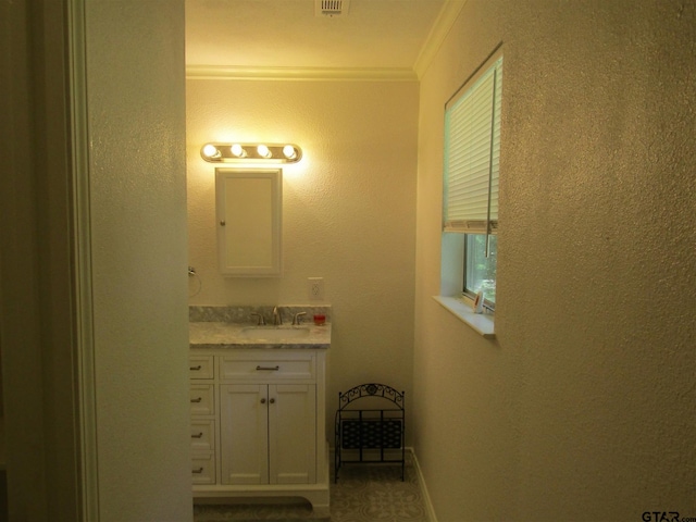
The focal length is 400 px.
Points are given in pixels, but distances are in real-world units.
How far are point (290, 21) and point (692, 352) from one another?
6.46ft

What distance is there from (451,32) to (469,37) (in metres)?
0.29

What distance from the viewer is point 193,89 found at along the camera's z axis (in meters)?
2.47

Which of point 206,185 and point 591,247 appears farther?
point 206,185

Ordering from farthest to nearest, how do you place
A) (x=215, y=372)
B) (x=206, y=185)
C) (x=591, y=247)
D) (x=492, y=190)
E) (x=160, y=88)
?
1. (x=206, y=185)
2. (x=215, y=372)
3. (x=492, y=190)
4. (x=160, y=88)
5. (x=591, y=247)

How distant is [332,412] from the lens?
2.63 m

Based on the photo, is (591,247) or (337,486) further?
(337,486)

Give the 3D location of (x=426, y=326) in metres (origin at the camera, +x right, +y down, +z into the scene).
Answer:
(0.43, 0.36, 2.22)

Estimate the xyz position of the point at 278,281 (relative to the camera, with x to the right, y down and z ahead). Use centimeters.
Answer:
(-44, 13, 258)

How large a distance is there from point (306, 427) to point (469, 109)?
1.73 metres

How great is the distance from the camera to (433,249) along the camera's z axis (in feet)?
6.79

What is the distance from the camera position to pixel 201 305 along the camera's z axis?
2.58 m

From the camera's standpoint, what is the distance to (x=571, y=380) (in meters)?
0.79

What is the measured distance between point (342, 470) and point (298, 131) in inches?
83.9

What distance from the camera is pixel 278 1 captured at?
1709mm

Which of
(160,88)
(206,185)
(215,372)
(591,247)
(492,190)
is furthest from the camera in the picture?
(206,185)

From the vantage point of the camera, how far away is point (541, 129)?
0.93 m

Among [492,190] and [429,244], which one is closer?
[492,190]

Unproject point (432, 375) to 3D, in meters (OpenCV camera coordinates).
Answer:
(0.43, 0.59, 2.06)

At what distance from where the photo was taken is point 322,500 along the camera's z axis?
7.01ft

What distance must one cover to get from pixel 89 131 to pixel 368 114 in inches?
83.8

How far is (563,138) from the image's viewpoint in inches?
32.6

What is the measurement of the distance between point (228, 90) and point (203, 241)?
0.94 meters
